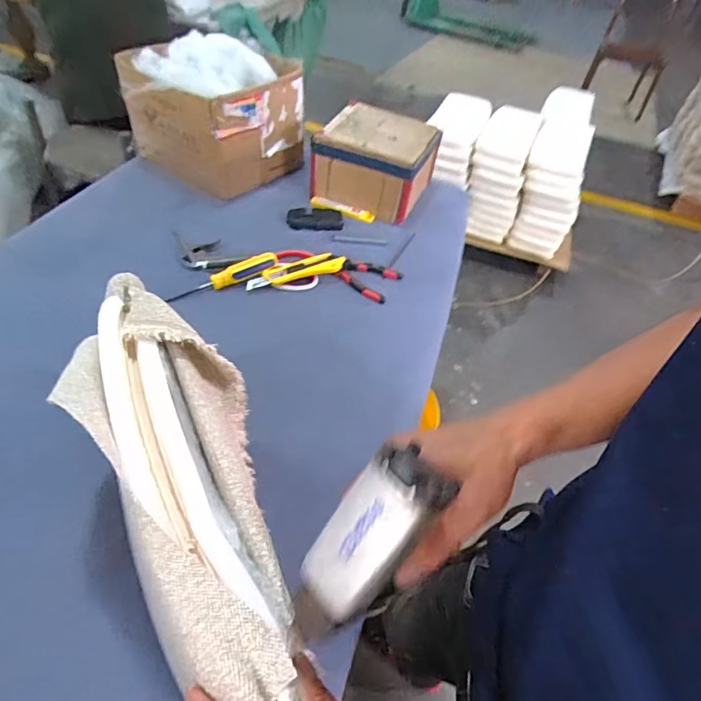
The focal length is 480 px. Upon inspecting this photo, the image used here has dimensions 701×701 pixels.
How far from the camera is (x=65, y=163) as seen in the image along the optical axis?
1.755m

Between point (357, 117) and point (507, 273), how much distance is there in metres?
1.295

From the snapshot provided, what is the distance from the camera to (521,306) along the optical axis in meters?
2.054

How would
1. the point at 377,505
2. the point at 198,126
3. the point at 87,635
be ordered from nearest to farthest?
the point at 377,505, the point at 87,635, the point at 198,126

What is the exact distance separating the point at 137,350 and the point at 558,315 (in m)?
1.998

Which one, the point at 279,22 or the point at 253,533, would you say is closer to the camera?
the point at 253,533

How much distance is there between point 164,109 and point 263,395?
610 millimetres

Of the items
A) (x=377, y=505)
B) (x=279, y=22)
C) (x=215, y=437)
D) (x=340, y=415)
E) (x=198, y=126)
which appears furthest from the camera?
(x=279, y=22)

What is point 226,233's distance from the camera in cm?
90.2

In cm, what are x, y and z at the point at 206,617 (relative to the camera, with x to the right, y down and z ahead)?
(-8.7, 16.0, 28.9)

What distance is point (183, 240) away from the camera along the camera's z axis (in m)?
0.856

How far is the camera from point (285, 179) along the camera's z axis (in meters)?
1.032

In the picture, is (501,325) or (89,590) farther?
(501,325)

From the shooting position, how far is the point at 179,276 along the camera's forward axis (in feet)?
2.638

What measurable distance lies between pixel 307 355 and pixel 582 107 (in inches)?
85.37

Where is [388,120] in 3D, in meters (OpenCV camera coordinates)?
(0.079, -0.478, 0.998)

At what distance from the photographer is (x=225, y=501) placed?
0.362 metres

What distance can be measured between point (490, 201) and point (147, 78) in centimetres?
143.5

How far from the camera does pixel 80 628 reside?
44.4 cm

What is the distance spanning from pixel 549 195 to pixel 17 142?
6.831ft

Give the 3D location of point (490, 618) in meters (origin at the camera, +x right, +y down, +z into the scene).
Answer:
(0.124, 0.239, 0.427)

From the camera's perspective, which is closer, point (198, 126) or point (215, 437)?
point (215, 437)

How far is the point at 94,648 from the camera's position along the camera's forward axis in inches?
17.14
